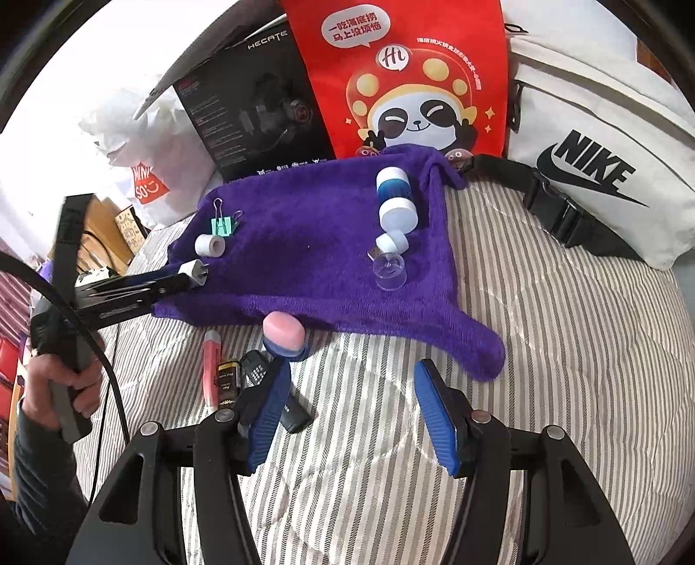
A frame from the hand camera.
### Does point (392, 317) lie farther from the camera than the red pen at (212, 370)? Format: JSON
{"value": false}

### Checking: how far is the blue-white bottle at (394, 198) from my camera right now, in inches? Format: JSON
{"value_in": 9.1}

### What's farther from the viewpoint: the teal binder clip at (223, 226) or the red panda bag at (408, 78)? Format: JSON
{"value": "teal binder clip"}

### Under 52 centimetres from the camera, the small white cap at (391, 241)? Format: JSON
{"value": true}

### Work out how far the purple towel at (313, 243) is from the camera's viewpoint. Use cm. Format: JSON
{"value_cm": 27.5}

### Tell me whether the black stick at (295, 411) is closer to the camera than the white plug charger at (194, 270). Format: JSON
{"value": true}

